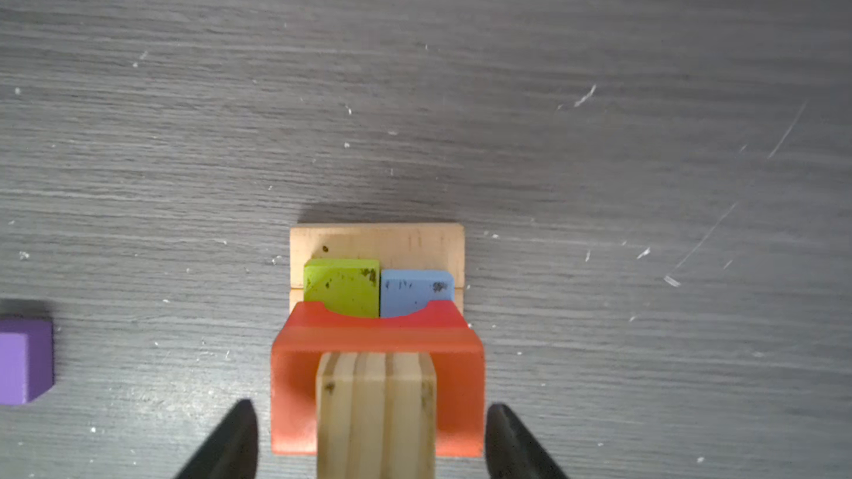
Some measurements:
Seen from the camera, the ridged tan square lies at a depth of four inches.
